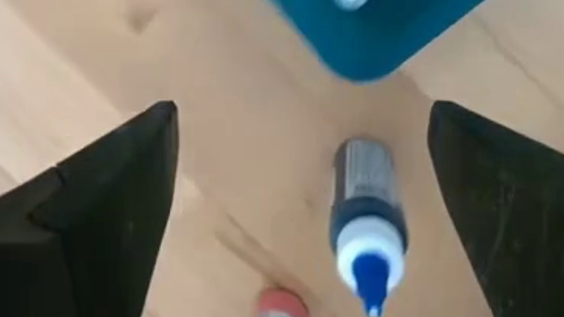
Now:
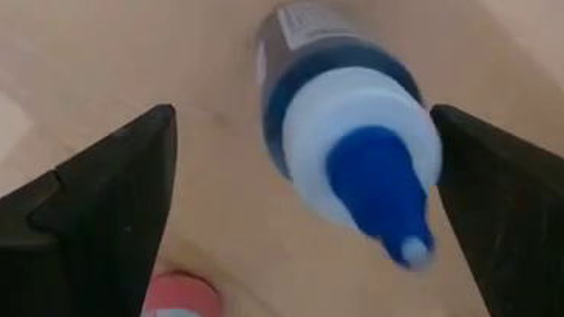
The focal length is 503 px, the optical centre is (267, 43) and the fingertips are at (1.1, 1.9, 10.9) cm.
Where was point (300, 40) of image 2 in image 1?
[351, 190]
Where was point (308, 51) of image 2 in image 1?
[353, 201]
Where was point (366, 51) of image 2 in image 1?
[384, 207]
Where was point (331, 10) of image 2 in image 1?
[378, 146]
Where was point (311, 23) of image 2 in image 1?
[359, 176]
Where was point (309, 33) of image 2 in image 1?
[356, 186]
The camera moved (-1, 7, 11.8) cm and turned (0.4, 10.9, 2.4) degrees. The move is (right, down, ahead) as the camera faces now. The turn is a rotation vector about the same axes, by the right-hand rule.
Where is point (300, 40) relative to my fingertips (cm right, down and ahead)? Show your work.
In image 1: (351, 190)
Lens distortion: small
Without the rotation = (351, 190) rotated by (-0.4, -10.9, -2.4) degrees = (261, 190)
Parallax in y = 190 - 40 = 150 px
Pixels from centre = 190 - 43 = 147 px
Depth = (focal length × move down - pixels from centre × move ahead) / parallax = (503 × 7 - 147 × 11.8) / 150 = (3521 - 1734.6) / 150 = 1786.4 / 150 = 11.9 cm
Right of the camera = (x - centre x) × depth / focal length = (300 - 267) × 11.9 / 503 = 0.8 cm
Down from the camera = (y - centre y) × depth / focal length = (40 - 43) × 11.9 / 503 = -0.1 cm
From the fingertips = (right, down, depth) - fingertips = (0.8, -0.1, 11.9) - (1.1, 1.9, 10.9) = (-0.3, -2.0, 1.0) cm
Would closing now pinch that exact spot? no
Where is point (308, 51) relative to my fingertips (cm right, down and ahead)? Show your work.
In image 1: (353, 201)
Lens distortion: small
Without the rotation = (353, 201) rotated by (-0.4, -10.9, -2.4) degrees = (263, 201)
Parallax in y = 201 - 51 = 150 px
Pixels from centre = 201 - 43 = 158 px
Depth = (focal length × move down - pixels from centre × move ahead) / parallax = (503 × 7 - 158 × 11.8) / 150 = (3521 - 1864.4) / 150 = 1656.6 / 150 = 11.0 cm
Right of the camera = (x - centre x) × depth / focal length = (308 - 267) × 11.0 / 503 = 0.9 cm
Down from the camera = (y - centre y) × depth / focal length = (51 - 43) × 11.0 / 503 = 0.2 cm
From the fingertips = (right, down, depth) - fingertips = (0.9, 0.2, 11.0) - (1.1, 1.9, 10.9) = (-0.2, -1.7, 0.1) cm
Would closing now pinch that exact spot? maybe
